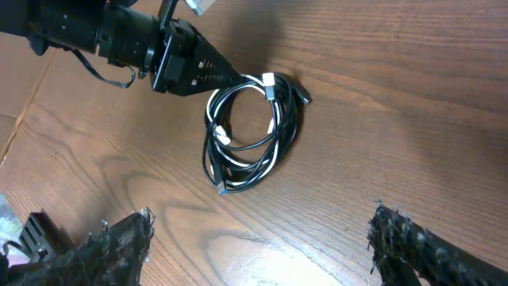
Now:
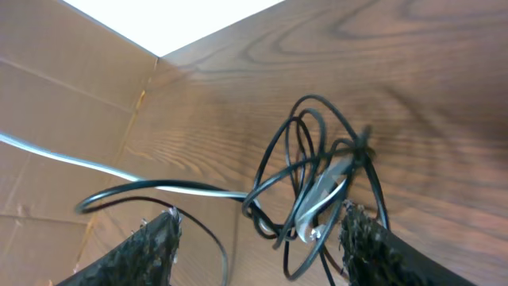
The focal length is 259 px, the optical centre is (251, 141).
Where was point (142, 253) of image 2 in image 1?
on the gripper
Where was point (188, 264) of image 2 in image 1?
[132, 136]
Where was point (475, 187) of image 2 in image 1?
[349, 61]
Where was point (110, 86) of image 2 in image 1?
out of view
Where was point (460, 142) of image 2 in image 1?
[349, 33]
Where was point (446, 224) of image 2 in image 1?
[327, 85]
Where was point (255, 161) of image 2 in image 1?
hidden
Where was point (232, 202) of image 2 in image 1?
hidden
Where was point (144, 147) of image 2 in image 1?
hidden
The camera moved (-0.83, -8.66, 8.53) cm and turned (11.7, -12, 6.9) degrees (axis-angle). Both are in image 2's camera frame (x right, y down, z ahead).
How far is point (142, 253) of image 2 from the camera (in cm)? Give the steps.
Match in image 1: it moves with the camera, so can't triangulate
Depth ≈ 7.1 cm
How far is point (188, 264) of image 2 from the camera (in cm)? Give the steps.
Match in image 1: (132, 136)
Lens distortion: small
With the camera's turn undone = (132, 136) rotated by (-11.7, 12, -6.9) degrees = (194, 199)
Shift in y = 199 - 264 = -65 px
Pixels from centre = 199 - 141 = 58 px
Depth = (focal length × move down - pixels from centre × move ahead) / shift = (259 × (-8.66) - 58 × 8.53) / (-65) = (-2242.94 - 494.74) / (-65) = -2737.68 / (-65) = 42.1 cm
